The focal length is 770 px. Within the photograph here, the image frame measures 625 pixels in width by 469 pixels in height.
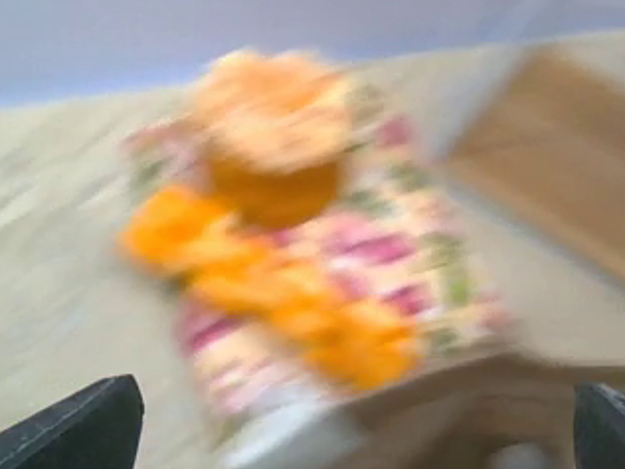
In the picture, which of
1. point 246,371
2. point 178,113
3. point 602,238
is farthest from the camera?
point 178,113

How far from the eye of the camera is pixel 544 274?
0.573m

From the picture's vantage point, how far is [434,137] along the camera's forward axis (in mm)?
641

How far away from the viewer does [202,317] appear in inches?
21.11

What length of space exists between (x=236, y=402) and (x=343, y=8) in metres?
0.342

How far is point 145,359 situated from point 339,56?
0.322 meters

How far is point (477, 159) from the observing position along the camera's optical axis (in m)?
0.617

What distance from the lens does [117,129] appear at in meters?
0.635

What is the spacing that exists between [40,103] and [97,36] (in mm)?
73

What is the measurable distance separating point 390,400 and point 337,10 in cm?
46.4

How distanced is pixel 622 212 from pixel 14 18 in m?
0.485

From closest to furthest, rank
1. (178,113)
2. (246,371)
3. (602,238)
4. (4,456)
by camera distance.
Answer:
1. (4,456)
2. (246,371)
3. (602,238)
4. (178,113)

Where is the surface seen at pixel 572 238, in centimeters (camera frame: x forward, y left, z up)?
(57.7, -20.0, -0.3)

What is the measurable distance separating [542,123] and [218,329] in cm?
32.2

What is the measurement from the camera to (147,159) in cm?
61.2

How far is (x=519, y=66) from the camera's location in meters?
0.679

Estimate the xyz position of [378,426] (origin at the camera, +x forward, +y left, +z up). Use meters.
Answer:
(0.265, -0.023, -0.067)

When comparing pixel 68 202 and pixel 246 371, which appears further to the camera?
pixel 68 202

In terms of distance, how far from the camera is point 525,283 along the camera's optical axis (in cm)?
56.7

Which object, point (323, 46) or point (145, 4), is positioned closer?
point (145, 4)

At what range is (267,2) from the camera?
634mm

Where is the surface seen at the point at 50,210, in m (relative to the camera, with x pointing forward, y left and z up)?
(0.590, 0.191, 0.017)

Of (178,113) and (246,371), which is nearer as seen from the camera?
(246,371)
